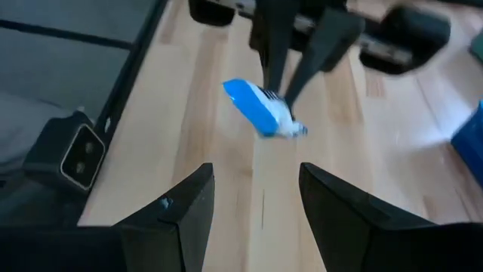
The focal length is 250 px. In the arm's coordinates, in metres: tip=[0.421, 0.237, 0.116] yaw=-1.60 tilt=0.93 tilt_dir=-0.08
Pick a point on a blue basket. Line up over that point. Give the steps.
Blue basket: at (466, 140)
Where the gripper would land: (242, 231)
Error right in the image ≈ 0.251 m
Error up in the image ≈ 0.097 m
Image right, in the arm's axes = (cos(yaw), sin(yaw)) = (cos(-1.60), sin(-1.60)) = (-0.029, -1.000)
Image up, in the arm's axes = (-sin(yaw), cos(yaw)) = (1.000, -0.029)
Move = error right × image right + error up × image up = 0.251 × (-0.029, -1.000) + 0.097 × (1.000, -0.029) = (0.090, -0.254) m
Goal = tip + move = (0.421, 0.237) + (0.090, -0.254) = (0.511, -0.017) m
Length of the move = √(0.090² + (-0.254)²) = 0.269 m
Lined up before moving (within 0.02 m)? 0.269 ≥ 0.02, so no
